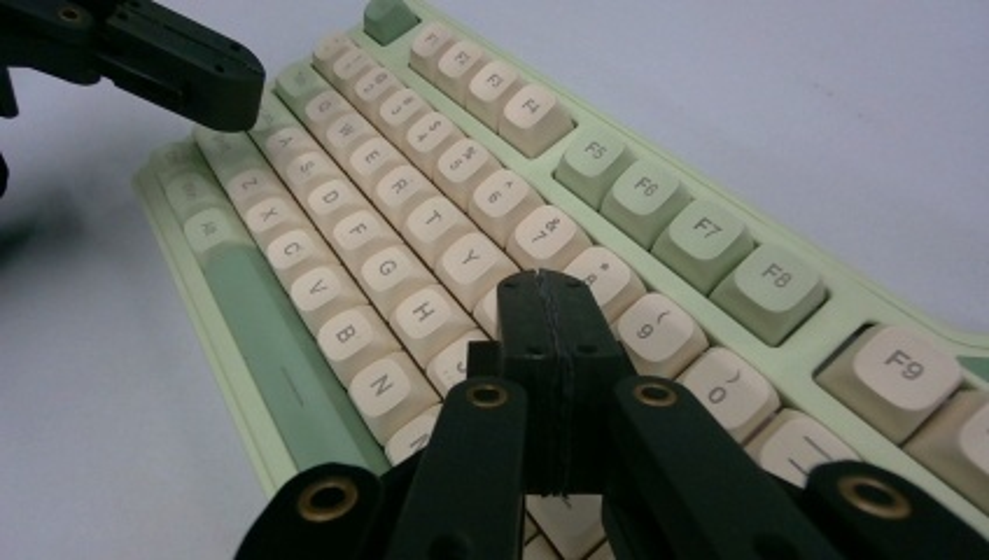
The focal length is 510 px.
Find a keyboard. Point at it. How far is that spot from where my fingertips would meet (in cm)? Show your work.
Where the fingertips would meet: pixel (533, 309), depth ≈ 11.2 cm
Keyboard: pixel (423, 176), depth ≈ 16.1 cm
Ahead = object depth - fingertip depth = 16.1 - 11.2 = 4.9 cm
Right of the fingertips ≈ -3.1 cm
Down from the fingertips ≈ -3.9 cm
Distance = √(ahead² + right² + down²) = √(4.9² + (-3.1)² + (-3.9)²) = 7.0 cm
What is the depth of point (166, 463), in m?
0.15
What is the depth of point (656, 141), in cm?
19.1
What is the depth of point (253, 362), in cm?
13.7
